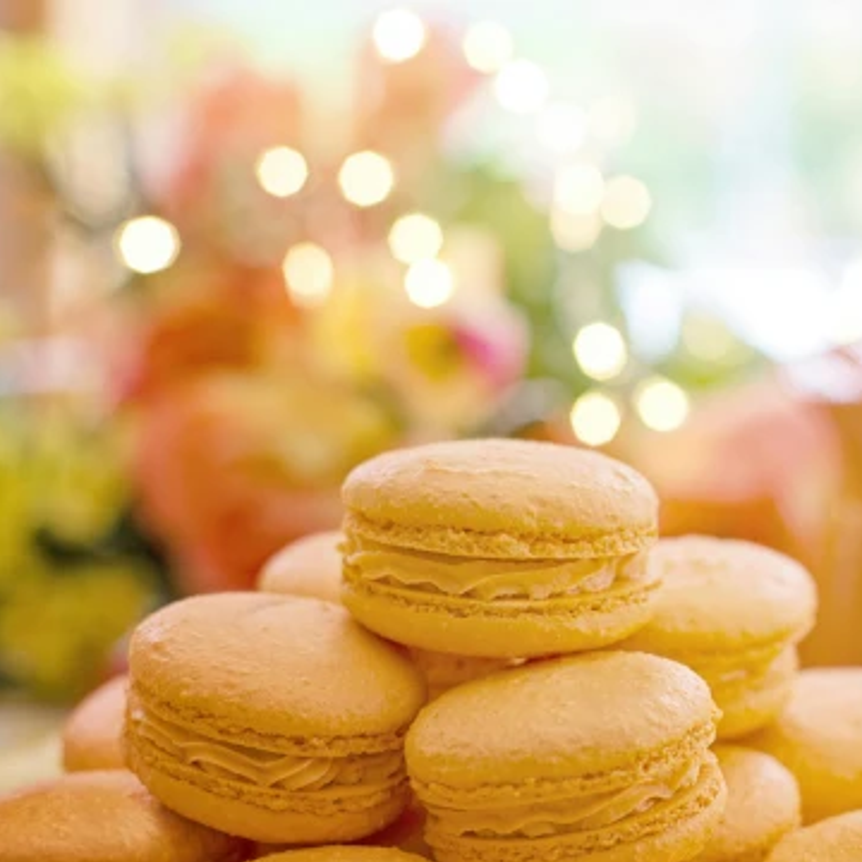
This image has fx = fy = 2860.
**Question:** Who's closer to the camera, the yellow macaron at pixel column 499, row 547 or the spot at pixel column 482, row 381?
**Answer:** the yellow macaron at pixel column 499, row 547

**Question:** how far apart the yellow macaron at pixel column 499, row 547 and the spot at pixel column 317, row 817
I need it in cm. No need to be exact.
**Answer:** 5 cm

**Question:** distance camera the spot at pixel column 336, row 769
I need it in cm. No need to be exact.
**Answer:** 47 cm

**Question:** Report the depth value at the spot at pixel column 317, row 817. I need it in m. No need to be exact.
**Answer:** 0.47 m

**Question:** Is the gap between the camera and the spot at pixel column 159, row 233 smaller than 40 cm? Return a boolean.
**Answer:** false

